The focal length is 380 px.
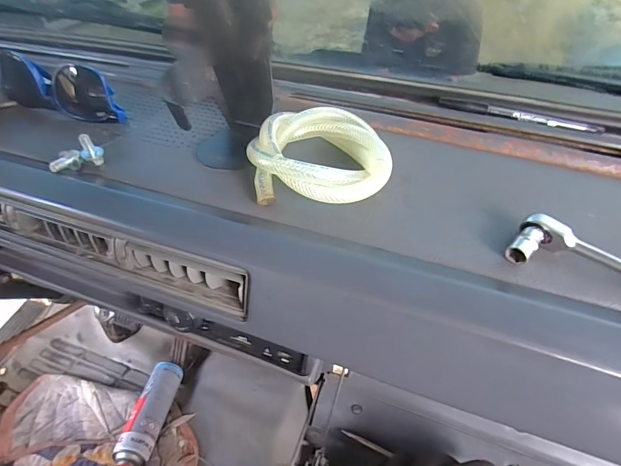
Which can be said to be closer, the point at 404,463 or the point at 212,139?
the point at 404,463

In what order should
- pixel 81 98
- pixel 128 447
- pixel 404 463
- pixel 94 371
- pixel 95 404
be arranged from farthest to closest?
pixel 94 371
pixel 95 404
pixel 128 447
pixel 81 98
pixel 404 463

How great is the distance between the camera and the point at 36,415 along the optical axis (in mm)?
840

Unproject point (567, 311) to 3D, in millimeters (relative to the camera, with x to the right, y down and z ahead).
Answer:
(141, 43, 209)

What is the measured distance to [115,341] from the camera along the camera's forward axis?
957 mm

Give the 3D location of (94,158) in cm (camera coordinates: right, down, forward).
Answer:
(-18.4, -6.3, 32.3)

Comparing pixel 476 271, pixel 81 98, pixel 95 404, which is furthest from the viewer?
pixel 95 404

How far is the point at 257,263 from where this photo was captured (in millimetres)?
247

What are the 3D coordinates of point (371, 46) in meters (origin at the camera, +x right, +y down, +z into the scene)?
(0.233, -0.710, 1.452)

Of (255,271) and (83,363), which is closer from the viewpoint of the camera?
(255,271)

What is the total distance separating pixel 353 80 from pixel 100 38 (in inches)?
13.55

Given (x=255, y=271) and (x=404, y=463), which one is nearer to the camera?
(x=255, y=271)

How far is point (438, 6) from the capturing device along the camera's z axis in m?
1.232

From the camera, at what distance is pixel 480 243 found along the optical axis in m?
0.254

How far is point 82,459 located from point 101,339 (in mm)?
304

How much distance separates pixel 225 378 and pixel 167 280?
642mm

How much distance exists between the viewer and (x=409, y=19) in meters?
1.313

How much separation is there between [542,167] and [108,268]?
1.178 feet

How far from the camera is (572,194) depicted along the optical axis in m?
0.285

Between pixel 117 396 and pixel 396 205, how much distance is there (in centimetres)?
82.6

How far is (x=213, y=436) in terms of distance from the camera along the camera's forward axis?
0.778m

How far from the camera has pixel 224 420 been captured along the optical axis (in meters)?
0.801

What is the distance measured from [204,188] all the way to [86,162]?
11.3cm
